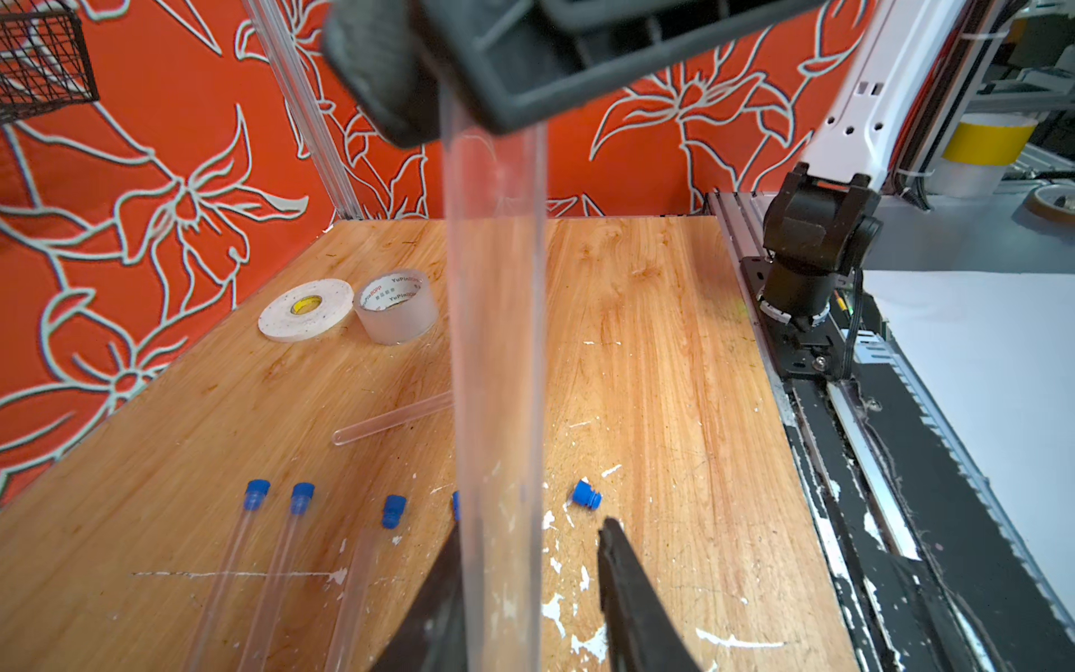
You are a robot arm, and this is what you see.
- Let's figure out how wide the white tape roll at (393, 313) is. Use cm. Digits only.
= 8.8
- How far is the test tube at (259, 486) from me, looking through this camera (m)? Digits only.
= 0.334
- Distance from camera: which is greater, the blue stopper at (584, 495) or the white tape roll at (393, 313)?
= white tape roll
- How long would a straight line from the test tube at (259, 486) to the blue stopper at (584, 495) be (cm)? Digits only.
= 28.7
